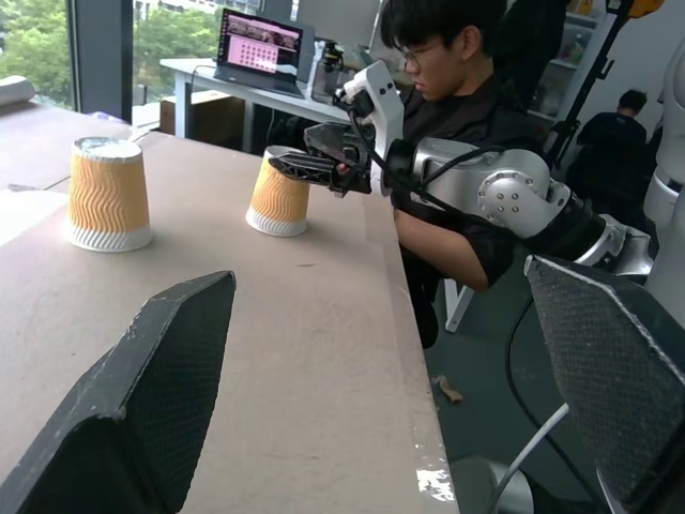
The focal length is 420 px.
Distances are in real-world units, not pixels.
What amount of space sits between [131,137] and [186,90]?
718 mm

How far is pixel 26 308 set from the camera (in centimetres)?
28.8

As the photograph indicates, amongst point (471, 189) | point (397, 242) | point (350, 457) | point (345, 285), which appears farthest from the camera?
point (397, 242)

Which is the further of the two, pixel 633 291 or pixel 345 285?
pixel 345 285

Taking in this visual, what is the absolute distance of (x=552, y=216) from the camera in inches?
13.58

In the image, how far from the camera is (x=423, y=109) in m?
0.891

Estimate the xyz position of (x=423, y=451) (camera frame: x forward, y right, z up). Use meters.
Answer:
(0.271, 0.052, -0.125)

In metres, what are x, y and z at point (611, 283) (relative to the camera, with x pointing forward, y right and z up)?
(0.076, 0.048, -0.005)

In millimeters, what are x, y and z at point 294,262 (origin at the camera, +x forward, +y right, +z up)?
(430, -48, -6)

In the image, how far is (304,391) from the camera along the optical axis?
0.290 m

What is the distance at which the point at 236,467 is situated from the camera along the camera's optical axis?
0.754 ft

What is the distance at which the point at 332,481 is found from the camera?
0.238 metres

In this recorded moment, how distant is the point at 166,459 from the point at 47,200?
0.439 meters

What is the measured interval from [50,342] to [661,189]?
1.503 ft

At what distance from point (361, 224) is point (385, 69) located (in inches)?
8.67

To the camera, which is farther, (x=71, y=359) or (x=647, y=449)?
(x=71, y=359)

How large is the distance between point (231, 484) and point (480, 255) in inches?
24.15

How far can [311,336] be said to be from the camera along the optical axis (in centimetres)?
34.2

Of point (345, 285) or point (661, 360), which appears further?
point (345, 285)

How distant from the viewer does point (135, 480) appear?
0.060m

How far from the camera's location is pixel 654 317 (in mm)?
68

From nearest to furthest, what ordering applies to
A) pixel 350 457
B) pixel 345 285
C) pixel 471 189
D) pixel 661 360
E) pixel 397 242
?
pixel 661 360, pixel 350 457, pixel 471 189, pixel 345 285, pixel 397 242

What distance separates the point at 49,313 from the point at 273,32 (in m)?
1.406
